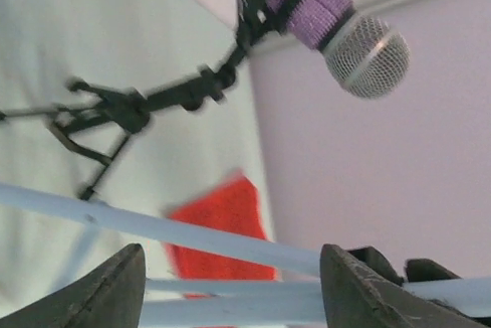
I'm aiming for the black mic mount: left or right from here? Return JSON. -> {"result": "left"}
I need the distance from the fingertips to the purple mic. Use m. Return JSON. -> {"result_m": 0.182}
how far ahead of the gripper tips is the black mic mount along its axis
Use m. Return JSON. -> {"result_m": 0.206}
